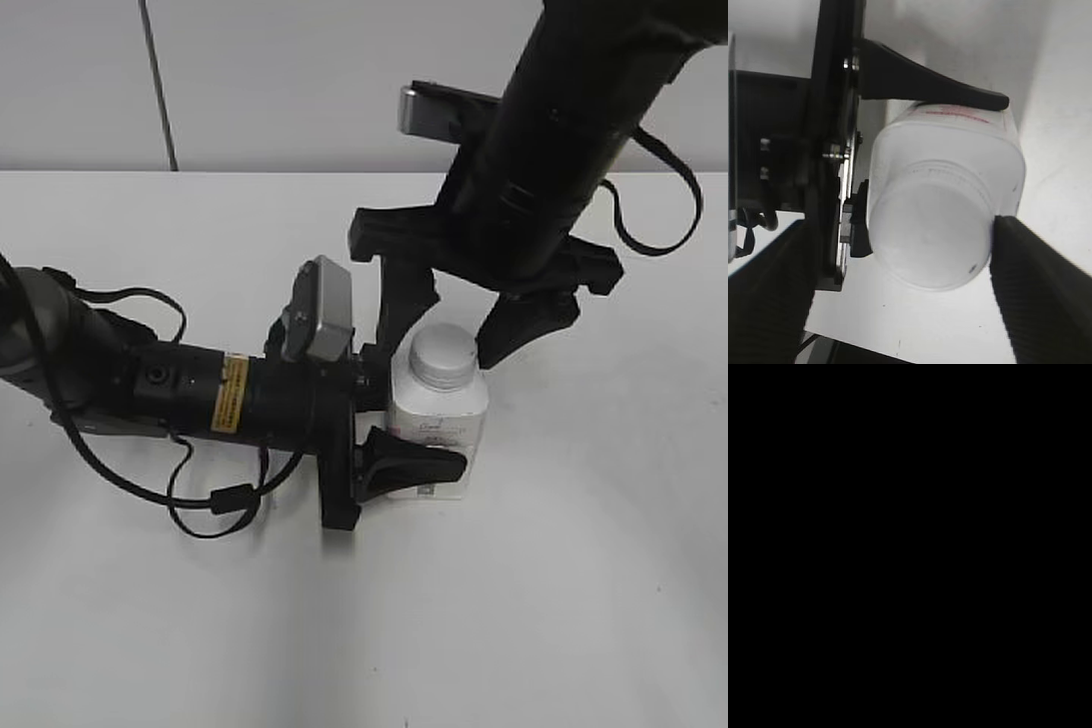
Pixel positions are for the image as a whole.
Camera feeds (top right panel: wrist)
Q: Across and up/down, how far is the bottle at (967, 132) from where the TCP is pointing? Round it. Use a full sentence.
A: In its own frame, the gripper should go toward the bottle at (967, 132) by 2 cm to the right and 3 cm up.
Q: Along the line the hand is pointing, how far ahead of the fingertips does the bottle at (967, 132) lie? Round it. Use a full sentence.
A: Along the gripper's pointing direction, the bottle at (967, 132) lies ahead of the fingertips by 3 cm.
Q: How far are the fingers' ends from the cap at (929, 228)? Round it. Tell me briefly.
A: The cap at (929, 228) sits 1 cm from the gripper's fingertips.
